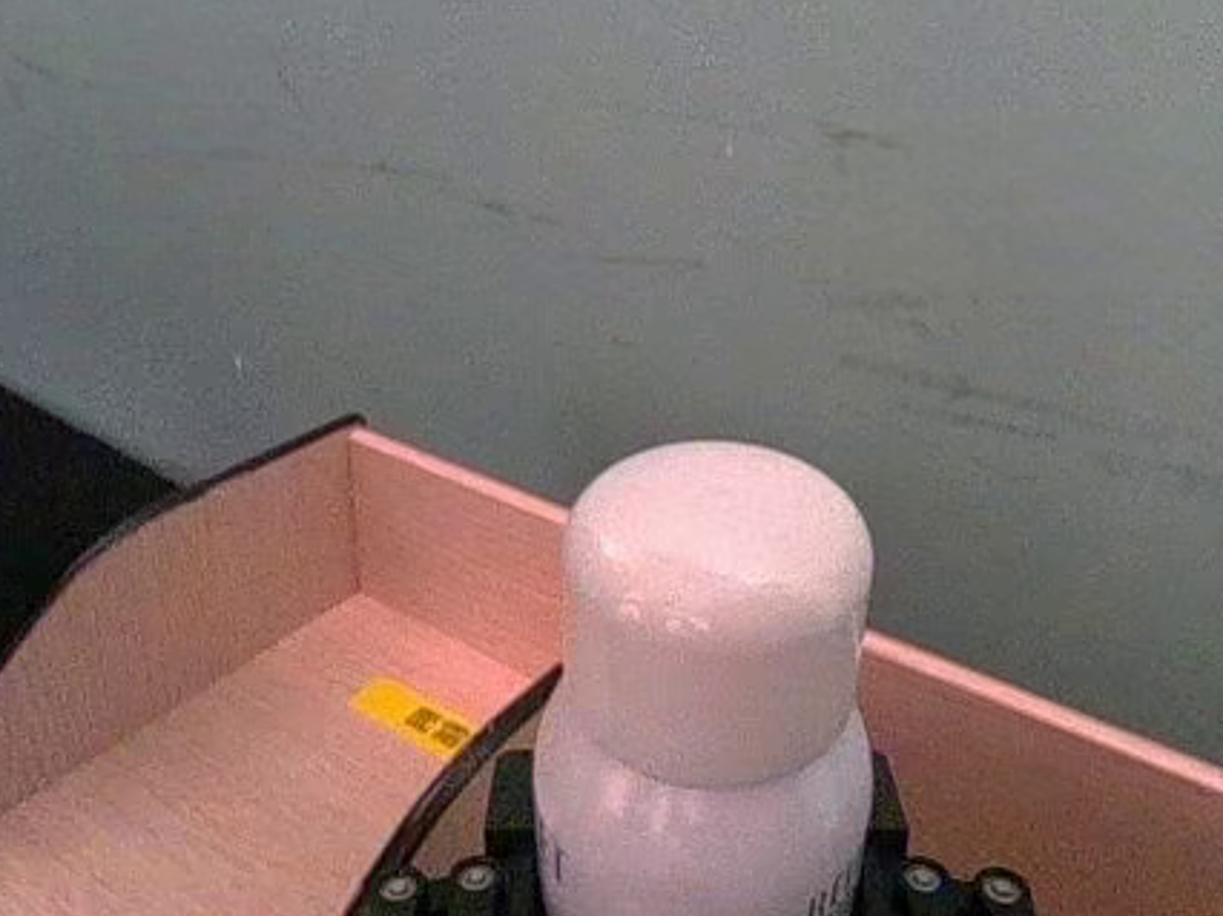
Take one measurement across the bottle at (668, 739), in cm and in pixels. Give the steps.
True span ≈ 3.9 cm
Edge pixels: (537, 741), (867, 737)
Apparent span = √((867 − 537)² + (741 − 737)²) = 330 px
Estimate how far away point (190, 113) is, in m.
0.450
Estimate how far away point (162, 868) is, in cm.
24.3
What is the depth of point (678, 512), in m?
0.117
